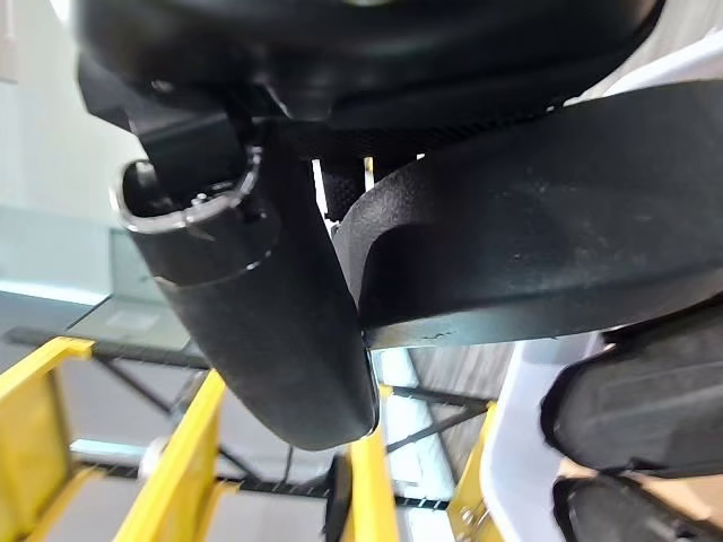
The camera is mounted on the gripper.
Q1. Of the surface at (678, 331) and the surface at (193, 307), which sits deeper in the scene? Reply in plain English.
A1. Seen from the camera, of the surface at (678, 331) and the surface at (193, 307) the further one is the surface at (678, 331).

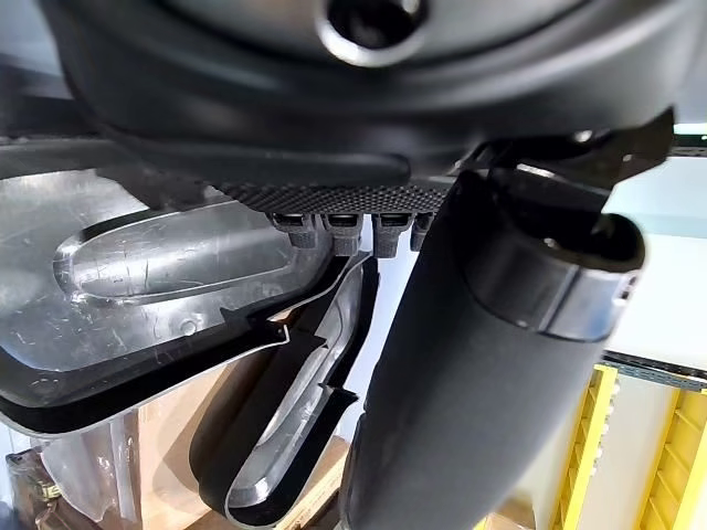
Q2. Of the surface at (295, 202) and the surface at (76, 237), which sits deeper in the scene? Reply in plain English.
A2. Seen from the camera, of the surface at (295, 202) and the surface at (76, 237) the further one is the surface at (76, 237).

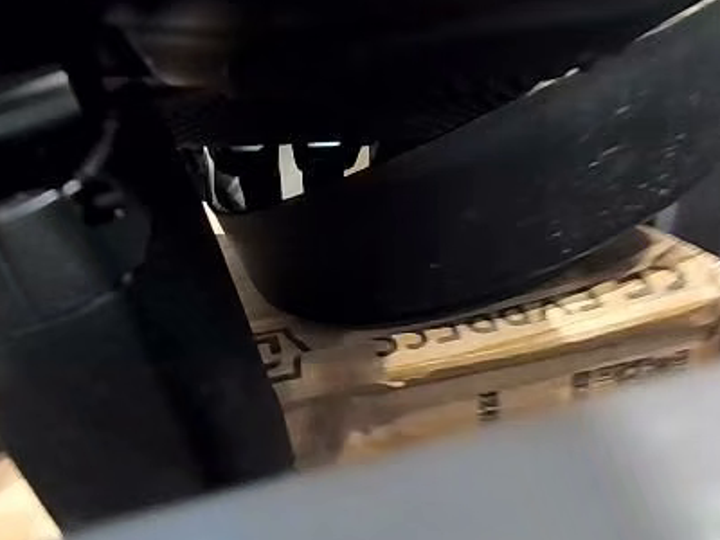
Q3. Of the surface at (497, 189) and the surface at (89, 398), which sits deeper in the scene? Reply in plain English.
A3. Seen from the camera, of the surface at (497, 189) and the surface at (89, 398) the further one is the surface at (497, 189).

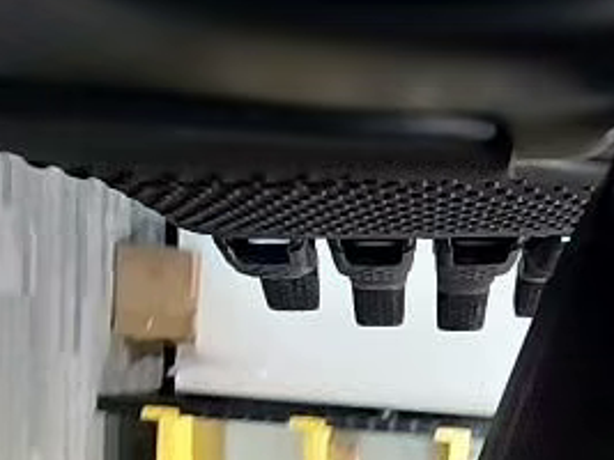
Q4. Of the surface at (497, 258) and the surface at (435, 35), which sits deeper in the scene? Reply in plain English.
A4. Seen from the camera, of the surface at (497, 258) and the surface at (435, 35) the further one is the surface at (497, 258).

